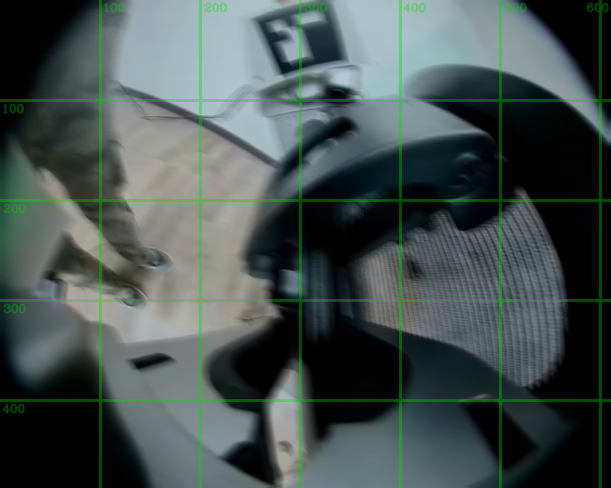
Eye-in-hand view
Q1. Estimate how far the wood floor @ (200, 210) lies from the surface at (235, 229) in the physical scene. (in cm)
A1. Approx. 28.7 cm

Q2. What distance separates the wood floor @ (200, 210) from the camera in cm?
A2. Approx. 86.7 cm

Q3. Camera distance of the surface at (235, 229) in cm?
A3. Approx. 99.6 cm

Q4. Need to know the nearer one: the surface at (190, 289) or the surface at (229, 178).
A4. The surface at (190, 289)

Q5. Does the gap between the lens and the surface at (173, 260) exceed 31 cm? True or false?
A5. True

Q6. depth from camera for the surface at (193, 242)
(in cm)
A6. Approx. 76.8 cm

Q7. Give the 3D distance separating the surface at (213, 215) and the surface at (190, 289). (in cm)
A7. Approx. 52.7 cm

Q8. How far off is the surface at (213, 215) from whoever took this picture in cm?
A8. Approx. 92.3 cm

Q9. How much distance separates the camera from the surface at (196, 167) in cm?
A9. Approx. 94.3 cm

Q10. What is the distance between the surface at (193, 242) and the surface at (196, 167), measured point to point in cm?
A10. Approx. 68.5 cm

